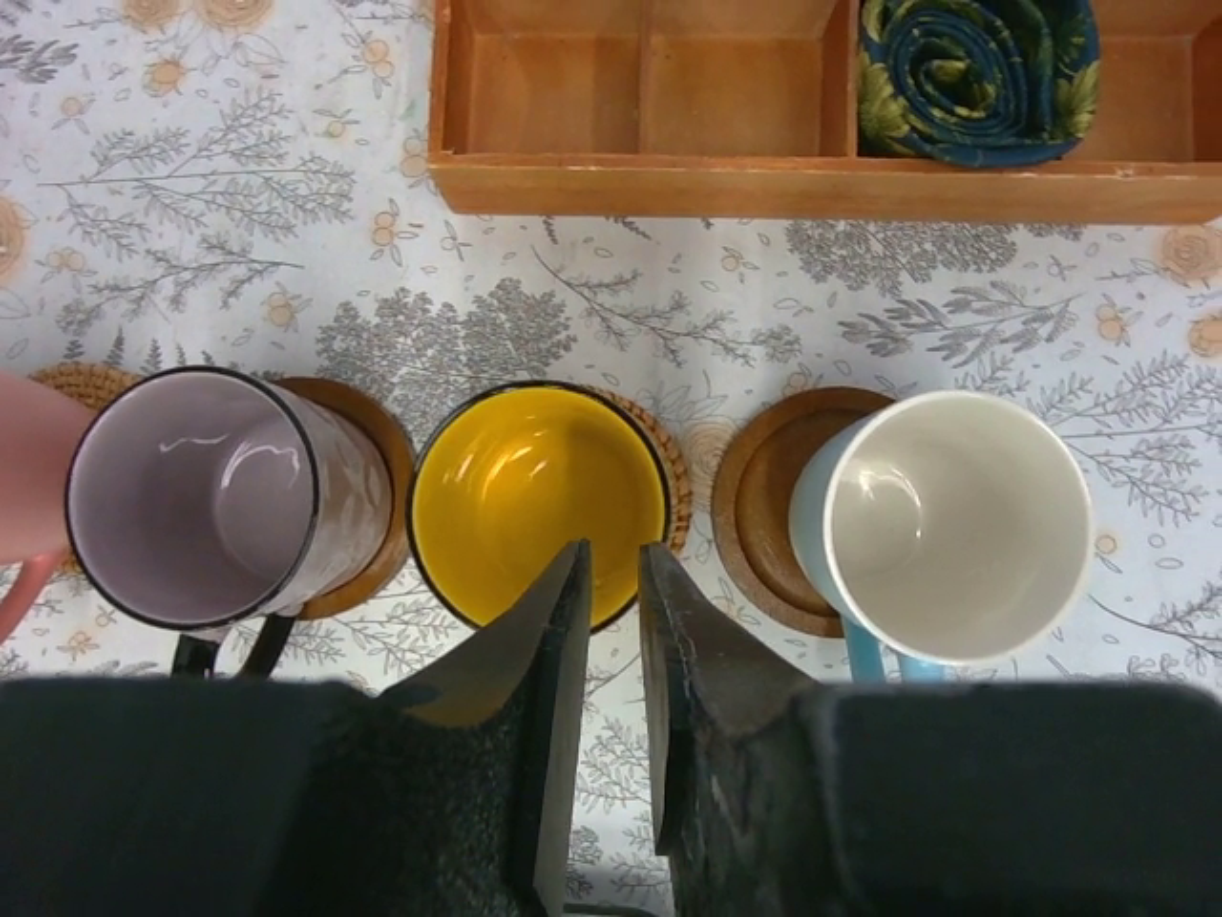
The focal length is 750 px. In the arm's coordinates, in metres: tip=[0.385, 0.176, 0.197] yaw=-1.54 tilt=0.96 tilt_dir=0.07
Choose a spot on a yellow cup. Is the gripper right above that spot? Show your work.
Yellow cup: pixel (537, 467)
Where the gripper would land: (638, 545)
Offset right in the picture ≈ -0.044 m
Offset up in the picture ≈ 0.034 m
Picture right, in the arm's axes = (cos(yaw), sin(yaw)) = (cos(-1.54), sin(-1.54)) = (0.031, -1.000)
Picture up, in the arm's axes = (-sin(yaw), cos(yaw)) = (1.000, 0.031)
Move = offset right · picture right + offset up · picture up = -0.044 · (0.031, -1.000) + 0.034 · (1.000, 0.031) = (0.033, 0.045) m
New position = tip + move = (0.385, 0.176) + (0.033, 0.045) = (0.418, 0.221) m
Length of the move = √(0.033² + 0.045²) = 0.056 m
Lined up (within 0.02 m)? 0.056 ≥ 0.02, so no
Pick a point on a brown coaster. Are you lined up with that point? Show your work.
Brown coaster: pixel (766, 459)
Where the gripper would land: (638, 545)
Offset right in the picture ≈ 0.056 m
Offset up in the picture ≈ 0.037 m
Picture right, in the arm's axes = (cos(yaw), sin(yaw)) = (cos(-1.54), sin(-1.54)) = (0.031, -1.000)
Picture up, in the arm's axes = (-sin(yaw), cos(yaw)) = (1.000, 0.031)
Move = offset right · picture right + offset up · picture up = 0.056 · (0.031, -1.000) + 0.037 · (1.000, 0.031) = (0.039, -0.055) m
New position = tip + move = (0.385, 0.176) + (0.039, -0.055) = (0.424, 0.121) m
Length of the move = √(0.039² + (-0.055)²) = 0.067 m
Lined up (within 0.02 m)? 0.067 ≥ 0.02, so no
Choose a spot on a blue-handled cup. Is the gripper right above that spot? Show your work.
Blue-handled cup: pixel (940, 516)
Where the gripper would land: (638, 545)
Offset right in the picture ≈ 0.127 m
Offset up in the picture ≈ 0.012 m
Picture right, in the arm's axes = (cos(yaw), sin(yaw)) = (cos(-1.54), sin(-1.54)) = (0.031, -1.000)
Picture up, in the arm's axes = (-sin(yaw), cos(yaw)) = (1.000, 0.031)
Move = offset right · picture right + offset up · picture up = 0.127 · (0.031, -1.000) + 0.012 · (1.000, 0.031) = (0.016, -0.127) m
New position = tip + move = (0.385, 0.176) + (0.016, -0.127) = (0.401, 0.049) m
Length of the move = √(0.016² + (-0.127)²) = 0.128 m
Lined up (within 0.02 m)? 0.128 ≥ 0.02, so no
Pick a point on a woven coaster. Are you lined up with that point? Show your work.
Woven coaster: pixel (90, 383)
Where the gripper would land: (638, 545)
Offset right in the picture ≈ -0.254 m
Offset up in the picture ≈ 0.074 m
Picture right, in the arm's axes = (cos(yaw), sin(yaw)) = (cos(-1.54), sin(-1.54)) = (0.031, -1.000)
Picture up, in the arm's axes = (-sin(yaw), cos(yaw)) = (1.000, 0.031)
Move = offset right · picture right + offset up · picture up = -0.254 · (0.031, -1.000) + 0.074 · (1.000, 0.031) = (0.066, 0.256) m
New position = tip + move = (0.385, 0.176) + (0.066, 0.256) = (0.451, 0.432) m
Length of the move = √(0.066² + 0.256²) = 0.264 m
Lined up (within 0.02 m)? 0.264 ≥ 0.02, so no
